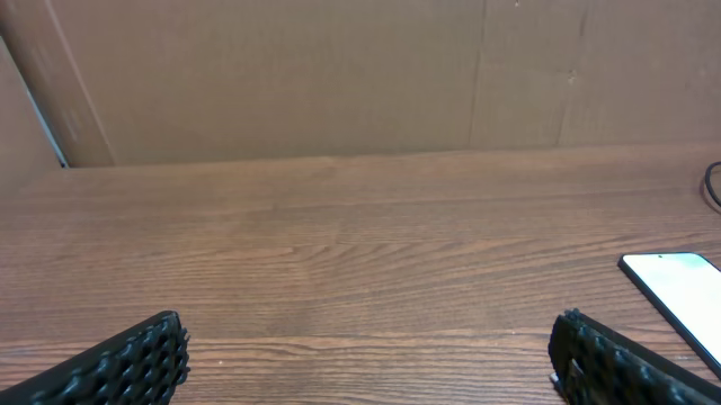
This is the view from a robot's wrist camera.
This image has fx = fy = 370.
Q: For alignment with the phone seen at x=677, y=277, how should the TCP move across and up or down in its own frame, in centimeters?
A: It's 28.1 cm right and 12.8 cm down.
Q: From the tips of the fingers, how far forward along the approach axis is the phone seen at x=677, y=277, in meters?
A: About 0.190 m along the axis.
